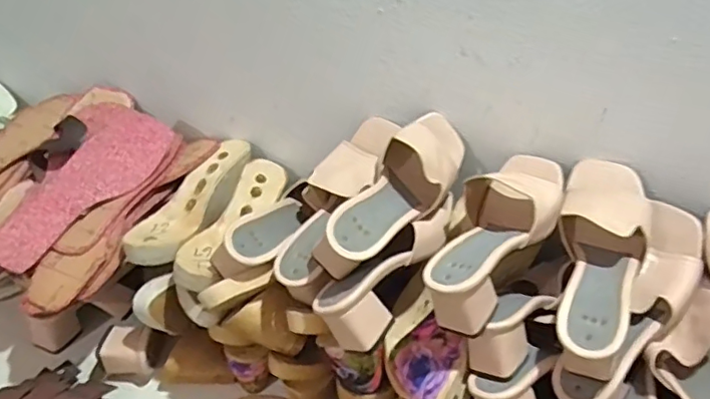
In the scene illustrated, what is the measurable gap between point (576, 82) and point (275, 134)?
0.409 metres

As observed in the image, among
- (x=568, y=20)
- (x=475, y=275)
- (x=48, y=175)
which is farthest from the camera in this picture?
(x=48, y=175)

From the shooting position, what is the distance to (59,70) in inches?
36.25

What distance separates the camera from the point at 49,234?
676mm

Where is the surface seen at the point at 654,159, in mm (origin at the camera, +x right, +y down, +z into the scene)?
(320, -42, 602)

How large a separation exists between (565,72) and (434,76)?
0.140 m

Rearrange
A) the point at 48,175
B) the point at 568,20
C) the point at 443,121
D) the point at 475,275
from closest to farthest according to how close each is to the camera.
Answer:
the point at 475,275 < the point at 568,20 < the point at 443,121 < the point at 48,175

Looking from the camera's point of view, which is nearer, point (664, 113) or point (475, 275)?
point (475, 275)

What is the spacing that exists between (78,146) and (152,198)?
0.116 m

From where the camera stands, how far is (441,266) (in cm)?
52.1

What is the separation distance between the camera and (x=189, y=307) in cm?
65.9

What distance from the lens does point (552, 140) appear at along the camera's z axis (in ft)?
2.091

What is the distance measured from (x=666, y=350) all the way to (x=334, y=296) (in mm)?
323

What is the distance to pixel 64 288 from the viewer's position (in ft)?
2.110

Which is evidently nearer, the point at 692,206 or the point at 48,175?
the point at 692,206

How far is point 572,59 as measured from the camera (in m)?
0.588

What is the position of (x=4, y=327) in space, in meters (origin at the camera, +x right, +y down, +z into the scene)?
(-0.490, 0.179, 0.786)

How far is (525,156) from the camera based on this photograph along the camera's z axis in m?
0.643

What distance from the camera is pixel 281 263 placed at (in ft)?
1.947

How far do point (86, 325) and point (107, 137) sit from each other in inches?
10.58

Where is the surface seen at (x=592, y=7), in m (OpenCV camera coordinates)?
(0.234, -0.190, 0.556)

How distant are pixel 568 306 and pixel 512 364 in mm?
79

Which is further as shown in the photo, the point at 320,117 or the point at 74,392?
the point at 320,117
